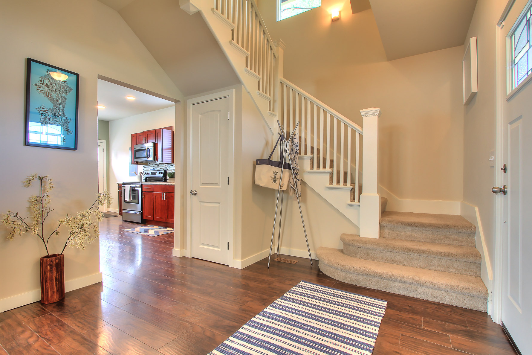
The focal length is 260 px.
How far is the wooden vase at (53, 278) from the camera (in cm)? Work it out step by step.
Edges: (51, 254), (52, 302)
Physical size: about 38.3 cm
Apparent size = sqrt((52 - 51)^2 + (302 - 254)^2) = 48 px
Depth = focal length * physical size / apparent size = 260 * 38.3 / 48 = 207.5 cm
